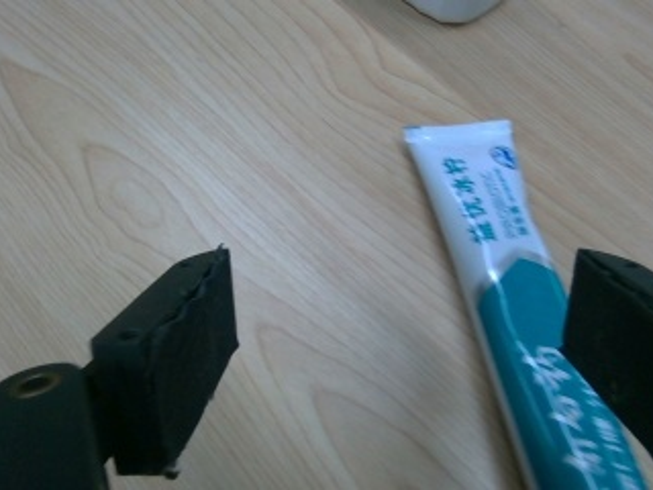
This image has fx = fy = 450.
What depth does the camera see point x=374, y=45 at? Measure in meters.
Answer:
about 0.205 meters
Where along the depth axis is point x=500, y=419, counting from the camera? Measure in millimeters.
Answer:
about 140 millimeters
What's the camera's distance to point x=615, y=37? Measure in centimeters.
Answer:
about 21.8 centimeters
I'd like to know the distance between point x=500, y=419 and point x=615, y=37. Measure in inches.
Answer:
about 8.1 inches
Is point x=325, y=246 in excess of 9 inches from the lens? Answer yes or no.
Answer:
no
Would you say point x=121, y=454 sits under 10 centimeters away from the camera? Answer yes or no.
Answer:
yes
